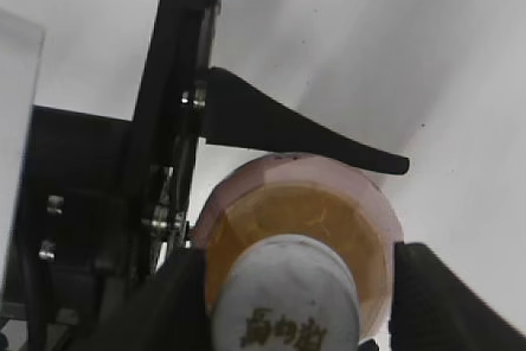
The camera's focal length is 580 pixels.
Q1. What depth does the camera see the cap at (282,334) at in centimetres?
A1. 11.5

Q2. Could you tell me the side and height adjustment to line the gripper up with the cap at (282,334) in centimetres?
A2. left by 0.3, then down by 0.4

